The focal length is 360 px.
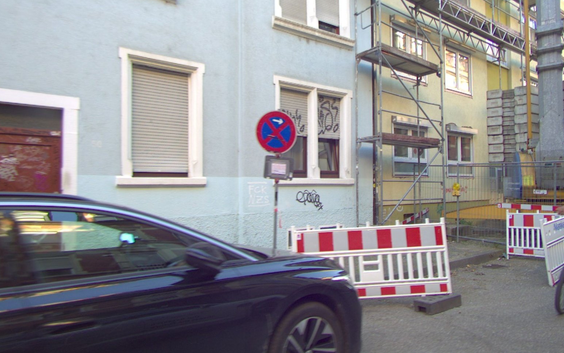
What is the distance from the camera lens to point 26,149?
5504 millimetres

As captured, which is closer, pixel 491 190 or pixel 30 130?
pixel 30 130

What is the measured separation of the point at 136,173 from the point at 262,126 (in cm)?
274

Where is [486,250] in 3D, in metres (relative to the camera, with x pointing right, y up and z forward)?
(4.56, -1.59, 8.05)

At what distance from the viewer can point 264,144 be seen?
5.02 meters

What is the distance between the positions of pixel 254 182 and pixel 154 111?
232 centimetres

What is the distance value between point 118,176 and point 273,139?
9.15 feet

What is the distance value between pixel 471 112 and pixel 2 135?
13.4 metres

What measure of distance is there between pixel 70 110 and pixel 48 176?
1.05 meters

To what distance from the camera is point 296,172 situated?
8.29 metres

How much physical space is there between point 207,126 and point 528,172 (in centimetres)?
857

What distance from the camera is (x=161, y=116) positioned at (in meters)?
6.61

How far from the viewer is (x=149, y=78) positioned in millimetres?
6472

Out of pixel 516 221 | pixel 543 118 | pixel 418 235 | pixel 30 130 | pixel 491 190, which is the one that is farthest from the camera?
pixel 491 190

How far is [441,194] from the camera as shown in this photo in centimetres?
971

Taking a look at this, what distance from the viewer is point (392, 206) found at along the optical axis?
1021cm

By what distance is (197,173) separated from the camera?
22.5 ft

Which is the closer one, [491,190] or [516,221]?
[516,221]

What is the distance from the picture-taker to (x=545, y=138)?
9.10m

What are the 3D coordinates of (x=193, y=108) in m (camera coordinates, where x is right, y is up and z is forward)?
(-1.68, 1.24, 6.86)

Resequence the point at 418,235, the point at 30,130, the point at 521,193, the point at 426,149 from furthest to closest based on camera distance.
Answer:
the point at 426,149, the point at 521,193, the point at 30,130, the point at 418,235

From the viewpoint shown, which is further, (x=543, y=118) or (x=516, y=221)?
(x=543, y=118)

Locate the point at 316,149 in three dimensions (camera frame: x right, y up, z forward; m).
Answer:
(0.90, 0.67, 9.32)
